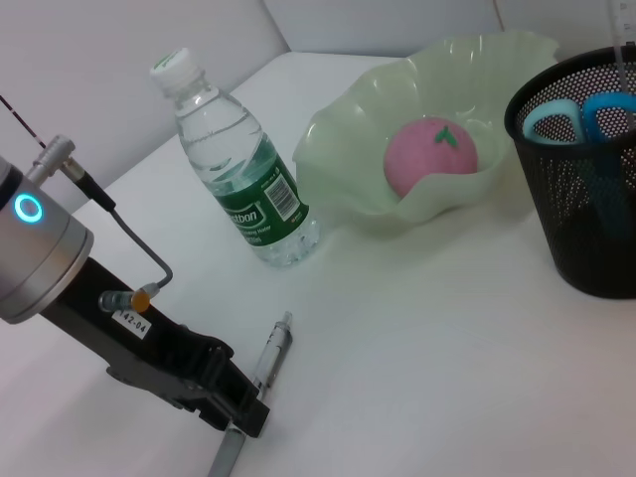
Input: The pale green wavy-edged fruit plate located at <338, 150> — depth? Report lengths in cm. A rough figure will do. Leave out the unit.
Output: 51
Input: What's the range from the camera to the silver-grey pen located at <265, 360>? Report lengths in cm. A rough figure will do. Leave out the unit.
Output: 40
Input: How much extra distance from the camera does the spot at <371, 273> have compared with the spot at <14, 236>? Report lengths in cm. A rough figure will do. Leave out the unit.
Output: 17
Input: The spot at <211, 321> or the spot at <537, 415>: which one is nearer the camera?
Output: spot at <537, 415>
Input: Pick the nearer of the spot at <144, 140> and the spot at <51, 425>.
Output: spot at <51, 425>
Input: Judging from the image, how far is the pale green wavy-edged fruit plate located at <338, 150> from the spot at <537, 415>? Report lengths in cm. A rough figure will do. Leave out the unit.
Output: 29
